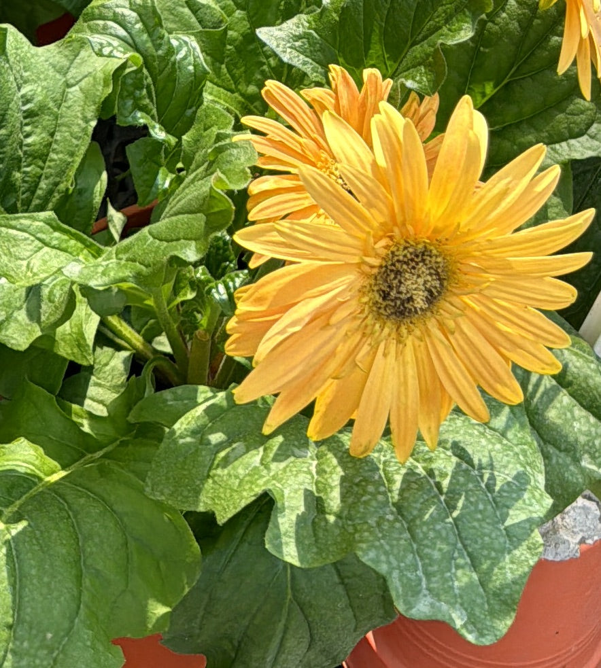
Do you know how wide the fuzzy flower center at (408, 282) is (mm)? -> 24 millimetres
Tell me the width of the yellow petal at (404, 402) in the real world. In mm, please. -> 7 millimetres
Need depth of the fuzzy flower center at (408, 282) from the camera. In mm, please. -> 319 millimetres
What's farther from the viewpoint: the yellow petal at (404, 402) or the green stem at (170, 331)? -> the green stem
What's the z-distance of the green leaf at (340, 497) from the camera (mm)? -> 325 millimetres
